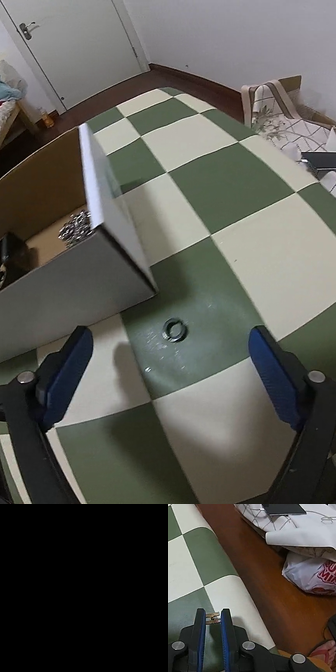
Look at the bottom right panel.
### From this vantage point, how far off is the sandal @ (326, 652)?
50 centimeters.

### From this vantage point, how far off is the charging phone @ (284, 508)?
53 centimeters.

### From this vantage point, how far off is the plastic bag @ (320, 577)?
50 centimeters.

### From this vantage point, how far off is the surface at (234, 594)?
15 centimeters.

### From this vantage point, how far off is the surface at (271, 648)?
13 centimeters.

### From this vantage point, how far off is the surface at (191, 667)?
6 centimeters.

